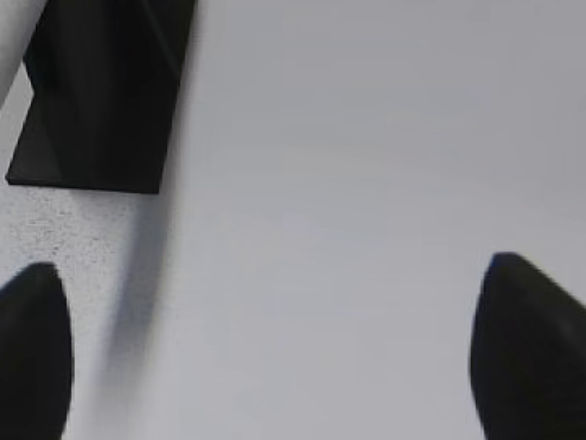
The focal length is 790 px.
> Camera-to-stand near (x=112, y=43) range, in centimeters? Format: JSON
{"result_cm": 39.3}
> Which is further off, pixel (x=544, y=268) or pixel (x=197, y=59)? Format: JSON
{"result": "pixel (x=197, y=59)"}
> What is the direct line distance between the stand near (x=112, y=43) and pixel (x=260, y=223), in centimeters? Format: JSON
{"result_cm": 11.7}
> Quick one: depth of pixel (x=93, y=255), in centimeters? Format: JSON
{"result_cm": 38.3}
